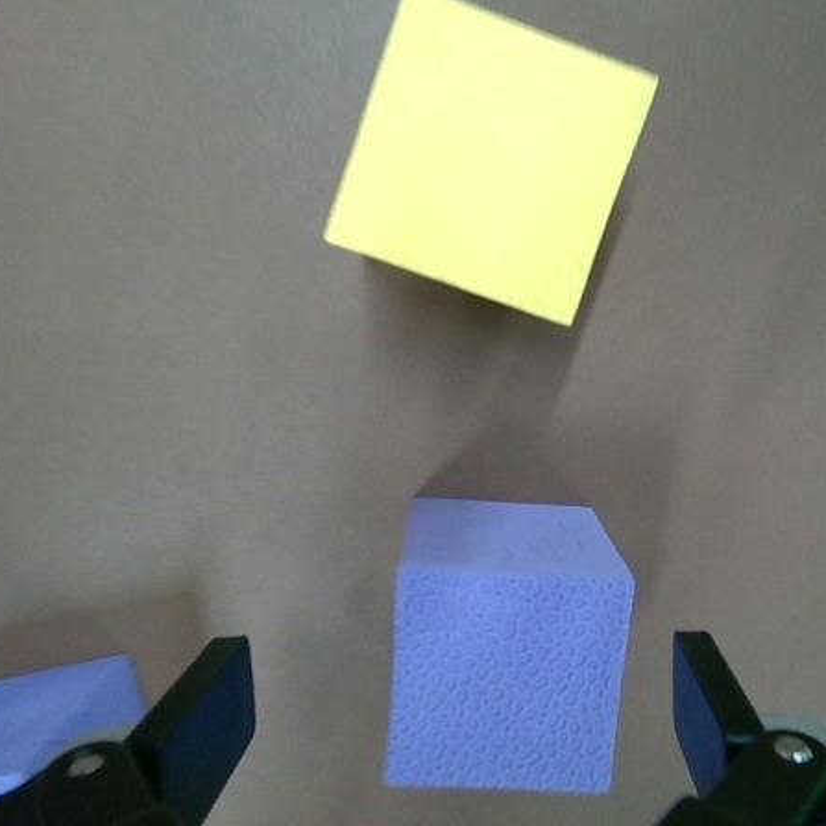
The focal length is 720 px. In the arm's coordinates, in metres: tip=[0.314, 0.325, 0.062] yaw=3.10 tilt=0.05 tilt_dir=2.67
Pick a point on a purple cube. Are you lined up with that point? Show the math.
Purple cube: at (507, 643)
Spot straight below the gripper: (463, 630)
Error right in the picture ≈ 0.010 m
Error up in the picture ≈ -0.004 m
Picture right, in the arm's axes = (cos(yaw), sin(yaw)) = (cos(3.10), sin(3.10)) = (-0.999, 0.042)
Picture up, in the arm's axes = (-sin(yaw), cos(yaw)) = (-0.042, -0.999)
Move = error right × picture right + error up × picture up = 0.010 × (-0.999, 0.042) + (-0.004) × (-0.042, -0.999) = (-0.010, 0.004) m
New position = tip + move = (0.314, 0.325) + (-0.010, 0.004) = (0.304, 0.329) m
Length of the move = √((-0.010)² + 0.004²) = 0.011 m
Lined up (within 0.02 m)? 0.011 < 0.02, so yes
